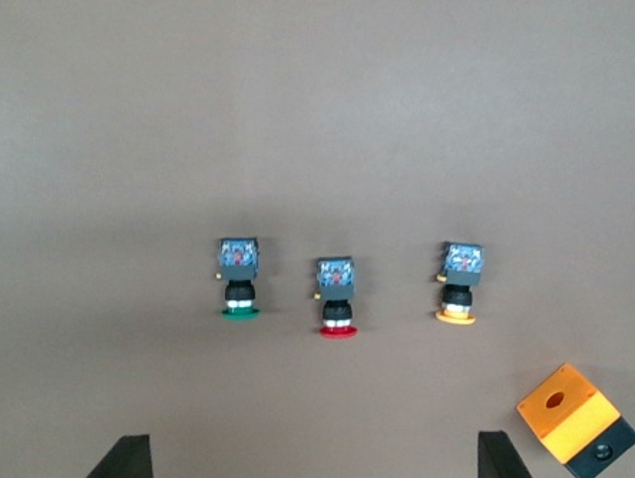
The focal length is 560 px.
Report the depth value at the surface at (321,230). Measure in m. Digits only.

0.553

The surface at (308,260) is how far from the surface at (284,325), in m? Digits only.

0.071

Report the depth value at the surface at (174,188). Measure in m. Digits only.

0.552

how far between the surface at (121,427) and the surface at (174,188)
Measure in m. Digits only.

0.257

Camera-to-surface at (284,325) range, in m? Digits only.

0.569

